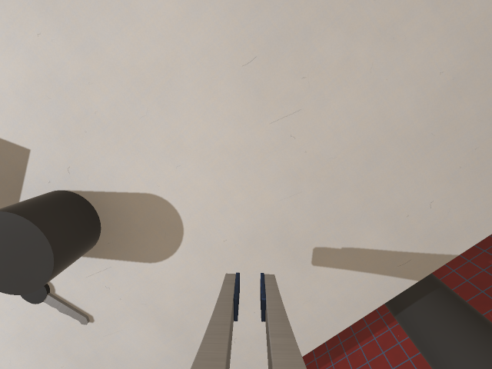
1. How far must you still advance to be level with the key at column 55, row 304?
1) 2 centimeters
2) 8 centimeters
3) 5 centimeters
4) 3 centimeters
4
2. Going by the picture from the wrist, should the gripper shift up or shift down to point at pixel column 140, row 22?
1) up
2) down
1
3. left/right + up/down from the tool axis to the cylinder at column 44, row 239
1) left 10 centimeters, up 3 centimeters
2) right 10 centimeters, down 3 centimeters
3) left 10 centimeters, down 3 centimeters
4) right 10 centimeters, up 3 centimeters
1
